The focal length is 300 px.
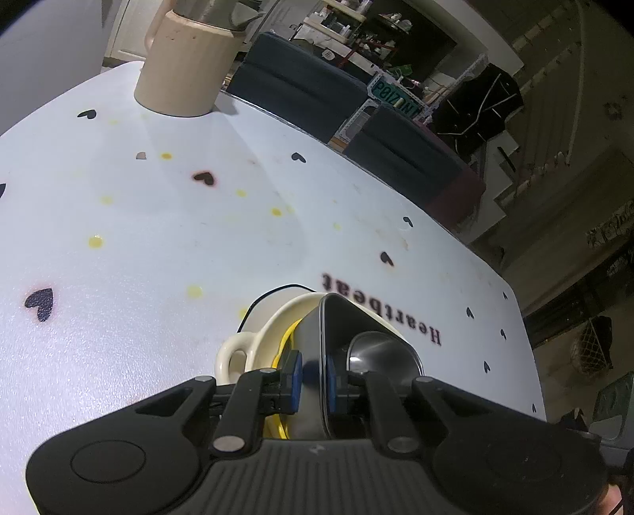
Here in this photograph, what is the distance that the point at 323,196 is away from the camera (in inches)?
17.78

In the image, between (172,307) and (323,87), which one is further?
(323,87)

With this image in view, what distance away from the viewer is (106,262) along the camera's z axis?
8.32 inches

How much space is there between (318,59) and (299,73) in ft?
0.248

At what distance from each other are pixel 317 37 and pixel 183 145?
1829 millimetres

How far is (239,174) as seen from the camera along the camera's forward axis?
1.206 ft

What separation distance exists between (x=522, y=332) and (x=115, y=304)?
0.922 metres

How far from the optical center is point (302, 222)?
0.388m

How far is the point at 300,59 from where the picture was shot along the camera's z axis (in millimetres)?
672

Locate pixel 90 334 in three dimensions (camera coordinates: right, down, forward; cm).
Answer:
(-17.4, 3.4, 17.7)

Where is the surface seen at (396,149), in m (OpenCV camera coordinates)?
(0.266, -0.465, 0.875)

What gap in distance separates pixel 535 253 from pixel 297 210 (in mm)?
3063

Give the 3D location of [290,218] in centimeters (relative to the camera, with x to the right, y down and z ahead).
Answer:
(-3.4, -9.4, 37.8)

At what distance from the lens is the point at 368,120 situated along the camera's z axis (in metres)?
0.803

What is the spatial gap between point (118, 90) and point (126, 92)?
0.018 meters

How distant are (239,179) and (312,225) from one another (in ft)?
0.385

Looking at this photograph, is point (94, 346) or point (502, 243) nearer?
point (94, 346)

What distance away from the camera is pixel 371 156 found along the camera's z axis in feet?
2.963

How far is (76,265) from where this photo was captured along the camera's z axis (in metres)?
0.192

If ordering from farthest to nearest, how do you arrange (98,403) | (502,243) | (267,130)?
(502,243) → (267,130) → (98,403)

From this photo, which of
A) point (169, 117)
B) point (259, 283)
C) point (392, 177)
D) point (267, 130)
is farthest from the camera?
point (392, 177)

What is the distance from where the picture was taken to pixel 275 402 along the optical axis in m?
0.097
